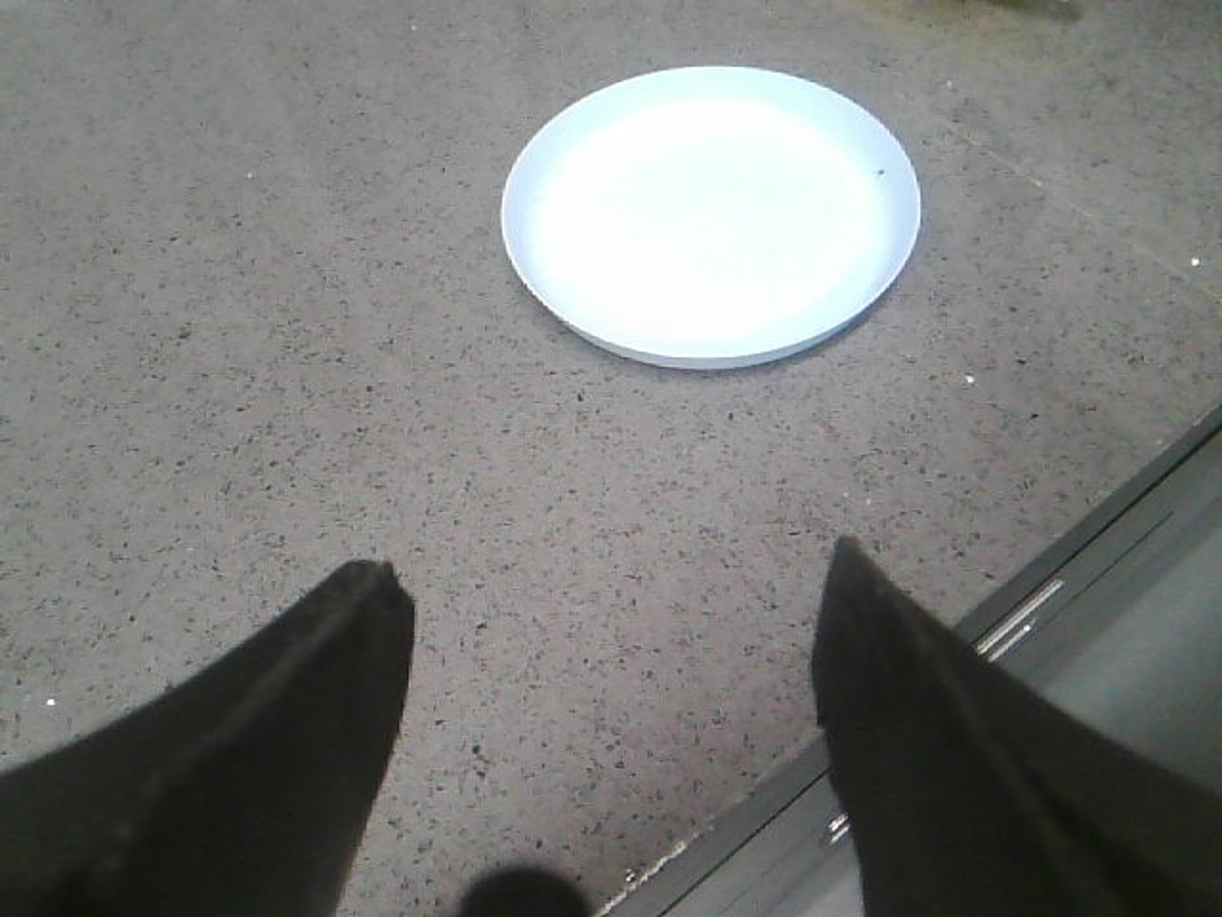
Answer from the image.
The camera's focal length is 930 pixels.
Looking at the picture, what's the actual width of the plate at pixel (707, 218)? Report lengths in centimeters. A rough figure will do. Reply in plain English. The plate at pixel (707, 218) has a width of 18 cm.
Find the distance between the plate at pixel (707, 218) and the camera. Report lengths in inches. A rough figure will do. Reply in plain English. From the lens, the plate at pixel (707, 218) is about 17 in away.
